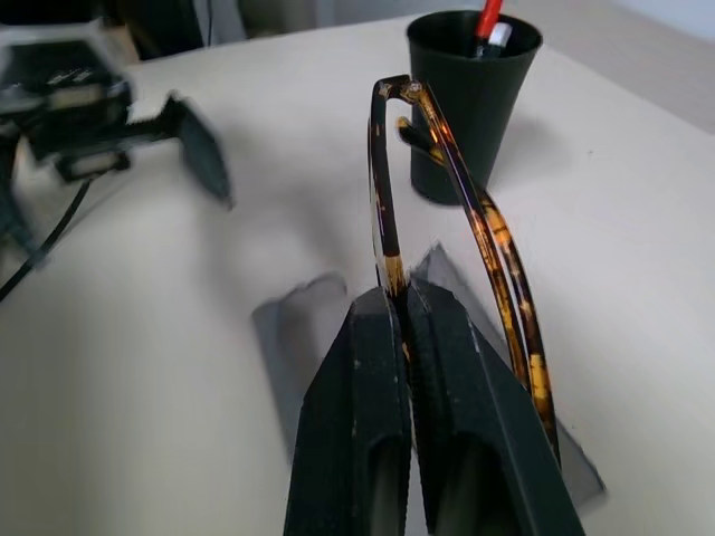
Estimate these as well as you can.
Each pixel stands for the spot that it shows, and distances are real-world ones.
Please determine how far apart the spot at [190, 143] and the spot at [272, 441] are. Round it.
15 cm
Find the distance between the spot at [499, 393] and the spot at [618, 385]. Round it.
20 cm
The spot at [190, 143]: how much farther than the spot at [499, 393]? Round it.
15 cm
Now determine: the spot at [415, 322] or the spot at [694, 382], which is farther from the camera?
the spot at [694, 382]
